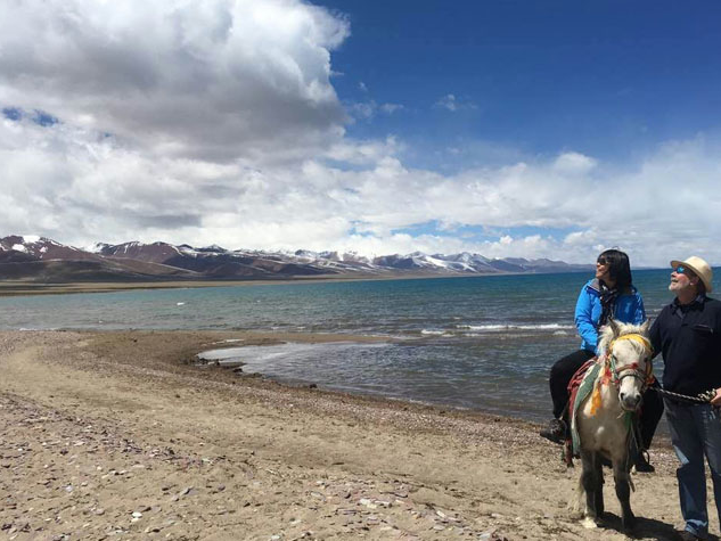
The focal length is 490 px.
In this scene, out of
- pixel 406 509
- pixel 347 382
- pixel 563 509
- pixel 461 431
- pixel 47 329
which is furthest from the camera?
pixel 47 329

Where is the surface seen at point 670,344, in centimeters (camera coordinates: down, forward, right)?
(79, 497, 328)

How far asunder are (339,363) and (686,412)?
20371 millimetres

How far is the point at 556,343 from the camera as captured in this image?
27.9 metres

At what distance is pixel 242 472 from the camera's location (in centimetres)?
716

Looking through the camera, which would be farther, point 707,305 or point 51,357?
point 51,357

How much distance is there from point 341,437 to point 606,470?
5531 millimetres

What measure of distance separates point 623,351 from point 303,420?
31.2 ft

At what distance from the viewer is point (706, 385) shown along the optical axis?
4703mm

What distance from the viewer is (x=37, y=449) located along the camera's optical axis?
26.4ft

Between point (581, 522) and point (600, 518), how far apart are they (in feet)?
0.79

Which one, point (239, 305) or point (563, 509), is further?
point (239, 305)

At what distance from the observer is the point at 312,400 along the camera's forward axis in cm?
1576

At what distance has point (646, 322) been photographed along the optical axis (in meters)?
4.85

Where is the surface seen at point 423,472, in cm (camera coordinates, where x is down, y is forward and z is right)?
(377, 902, 118)

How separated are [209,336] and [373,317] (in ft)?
65.2

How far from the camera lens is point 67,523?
18.7 feet

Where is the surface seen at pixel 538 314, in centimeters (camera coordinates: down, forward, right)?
(451, 4771, 1783)

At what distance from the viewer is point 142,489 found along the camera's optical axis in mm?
6506

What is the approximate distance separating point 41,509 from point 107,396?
31.9ft

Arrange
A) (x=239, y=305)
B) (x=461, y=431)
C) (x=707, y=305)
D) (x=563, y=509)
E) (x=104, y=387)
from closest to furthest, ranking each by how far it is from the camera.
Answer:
(x=707, y=305) < (x=563, y=509) < (x=461, y=431) < (x=104, y=387) < (x=239, y=305)

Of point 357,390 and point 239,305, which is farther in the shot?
point 239,305

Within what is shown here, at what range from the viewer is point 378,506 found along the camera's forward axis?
18.9 feet
